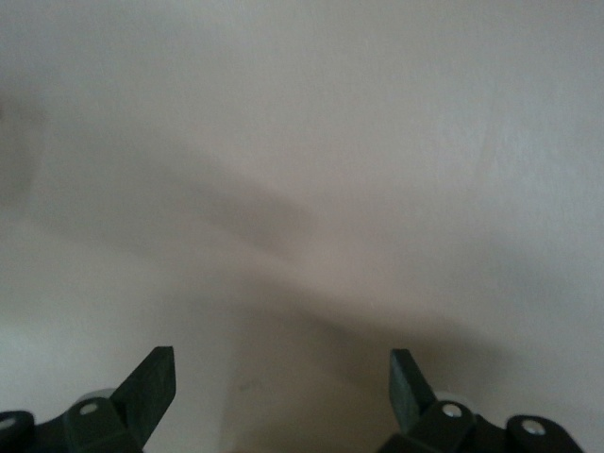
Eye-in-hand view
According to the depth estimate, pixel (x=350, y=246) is 244 mm from the camera.
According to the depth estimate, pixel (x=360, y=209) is 234 mm from the camera.
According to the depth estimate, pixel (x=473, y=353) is 268 mm from the camera.
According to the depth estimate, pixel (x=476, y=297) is 252 mm from the camera.
